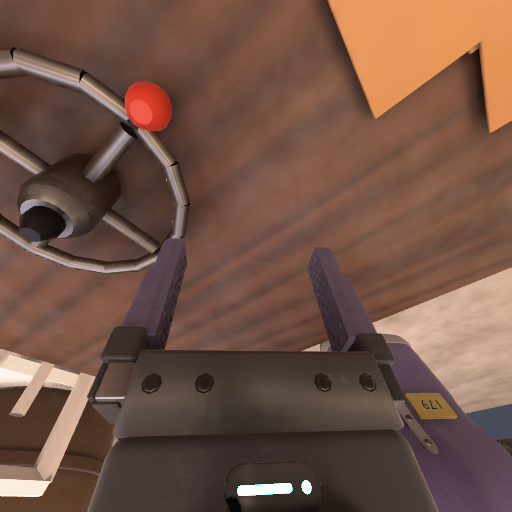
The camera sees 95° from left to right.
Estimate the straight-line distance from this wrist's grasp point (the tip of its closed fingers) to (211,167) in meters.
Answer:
0.099

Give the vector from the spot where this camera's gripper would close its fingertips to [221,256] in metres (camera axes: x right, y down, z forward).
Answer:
(-0.034, 0.001, 0.123)

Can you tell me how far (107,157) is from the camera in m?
0.150

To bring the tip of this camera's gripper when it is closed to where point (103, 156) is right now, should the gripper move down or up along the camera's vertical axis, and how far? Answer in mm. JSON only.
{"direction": "up", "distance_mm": 63}

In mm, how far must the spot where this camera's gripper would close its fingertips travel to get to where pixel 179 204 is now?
79

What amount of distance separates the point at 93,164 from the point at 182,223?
6.7cm

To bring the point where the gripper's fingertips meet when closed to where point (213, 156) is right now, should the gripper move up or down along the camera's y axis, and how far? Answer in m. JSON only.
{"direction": "up", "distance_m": 0.078}

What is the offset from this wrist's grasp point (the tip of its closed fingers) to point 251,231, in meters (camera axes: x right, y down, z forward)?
(-0.001, -0.024, 0.103)

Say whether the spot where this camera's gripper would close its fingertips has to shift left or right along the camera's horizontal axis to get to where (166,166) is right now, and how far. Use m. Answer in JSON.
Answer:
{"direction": "left", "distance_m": 0.056}

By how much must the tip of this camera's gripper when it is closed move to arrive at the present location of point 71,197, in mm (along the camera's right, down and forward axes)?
(-110, -35, 14)

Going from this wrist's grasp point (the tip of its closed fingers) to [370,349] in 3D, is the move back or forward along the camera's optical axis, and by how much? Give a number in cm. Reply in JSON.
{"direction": "back", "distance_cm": 4.8}

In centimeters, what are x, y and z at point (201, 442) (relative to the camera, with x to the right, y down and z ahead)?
(-1.2, 4.0, 5.1)

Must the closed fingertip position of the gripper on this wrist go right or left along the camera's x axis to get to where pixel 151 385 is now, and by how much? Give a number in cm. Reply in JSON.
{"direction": "left", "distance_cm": 2.3}

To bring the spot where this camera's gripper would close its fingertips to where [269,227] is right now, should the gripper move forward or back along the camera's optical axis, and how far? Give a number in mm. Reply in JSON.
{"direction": "forward", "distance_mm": 101}

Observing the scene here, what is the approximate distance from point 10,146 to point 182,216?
10.8 cm

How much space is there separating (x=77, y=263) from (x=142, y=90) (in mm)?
160

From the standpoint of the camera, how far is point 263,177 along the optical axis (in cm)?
19.8

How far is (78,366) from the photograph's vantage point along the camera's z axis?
1.315 ft

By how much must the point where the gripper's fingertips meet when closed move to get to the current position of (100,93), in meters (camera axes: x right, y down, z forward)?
(-0.082, -0.089, -0.002)

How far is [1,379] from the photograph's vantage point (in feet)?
2.375
